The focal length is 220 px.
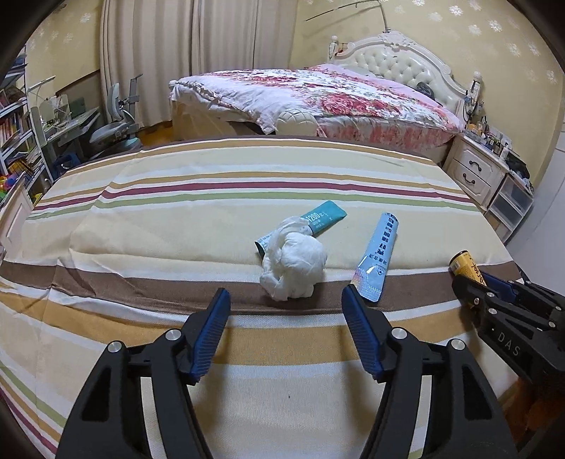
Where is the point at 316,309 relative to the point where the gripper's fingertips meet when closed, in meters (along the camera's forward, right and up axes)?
(0.003, 0.020, -0.012)

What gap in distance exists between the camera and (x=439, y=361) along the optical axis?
5.7cm

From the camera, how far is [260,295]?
0.451ft

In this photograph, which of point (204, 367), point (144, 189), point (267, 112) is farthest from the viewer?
point (267, 112)

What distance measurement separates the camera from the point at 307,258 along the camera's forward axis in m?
0.129

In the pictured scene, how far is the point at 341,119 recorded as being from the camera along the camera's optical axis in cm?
52.5

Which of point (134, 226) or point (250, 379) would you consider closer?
point (250, 379)

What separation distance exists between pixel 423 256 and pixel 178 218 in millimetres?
227

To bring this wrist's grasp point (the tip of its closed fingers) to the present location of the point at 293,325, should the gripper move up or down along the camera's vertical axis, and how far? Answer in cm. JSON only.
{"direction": "down", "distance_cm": 1.9}

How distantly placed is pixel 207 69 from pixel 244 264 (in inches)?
109.09

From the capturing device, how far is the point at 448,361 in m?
0.053

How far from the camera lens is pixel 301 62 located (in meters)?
2.372

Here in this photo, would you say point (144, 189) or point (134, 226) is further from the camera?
point (144, 189)

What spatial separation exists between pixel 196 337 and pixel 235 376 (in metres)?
0.048

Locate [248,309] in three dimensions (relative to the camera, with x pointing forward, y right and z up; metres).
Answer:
(0.130, -0.023, -0.046)

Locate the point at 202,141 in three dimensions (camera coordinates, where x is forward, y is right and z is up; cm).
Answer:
(29.9, -13.0, 15.0)

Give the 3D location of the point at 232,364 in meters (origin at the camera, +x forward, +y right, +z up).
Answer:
(0.106, -0.030, -0.072)

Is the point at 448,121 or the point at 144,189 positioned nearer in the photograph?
the point at 144,189

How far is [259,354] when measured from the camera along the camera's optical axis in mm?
111

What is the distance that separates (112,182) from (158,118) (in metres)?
2.572

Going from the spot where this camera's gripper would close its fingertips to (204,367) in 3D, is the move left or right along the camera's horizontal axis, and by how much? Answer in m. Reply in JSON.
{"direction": "left", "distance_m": 0.030}

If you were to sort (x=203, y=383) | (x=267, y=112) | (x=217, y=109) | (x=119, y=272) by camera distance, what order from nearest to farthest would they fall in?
(x=203, y=383) → (x=119, y=272) → (x=267, y=112) → (x=217, y=109)

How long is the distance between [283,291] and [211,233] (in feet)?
0.269

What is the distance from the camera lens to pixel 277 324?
125 mm

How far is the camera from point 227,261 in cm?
15.4

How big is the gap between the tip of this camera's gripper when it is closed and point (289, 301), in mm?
9

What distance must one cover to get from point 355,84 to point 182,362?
1.715 meters
